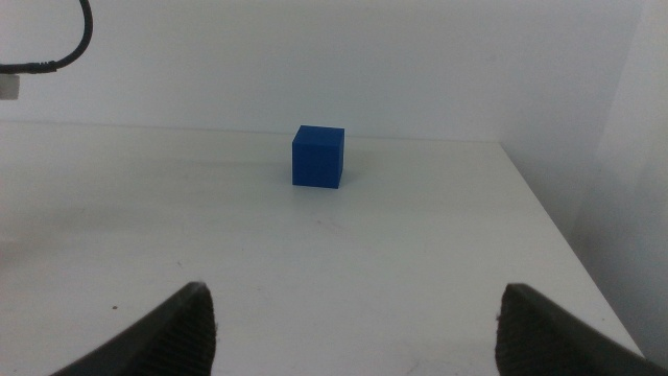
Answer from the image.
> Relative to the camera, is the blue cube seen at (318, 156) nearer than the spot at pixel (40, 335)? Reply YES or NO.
NO
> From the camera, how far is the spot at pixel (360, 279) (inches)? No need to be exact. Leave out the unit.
15
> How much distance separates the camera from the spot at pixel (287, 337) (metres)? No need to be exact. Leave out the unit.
0.32
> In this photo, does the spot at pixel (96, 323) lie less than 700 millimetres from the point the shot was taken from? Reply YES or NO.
YES
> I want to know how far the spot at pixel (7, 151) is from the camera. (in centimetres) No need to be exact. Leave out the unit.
55
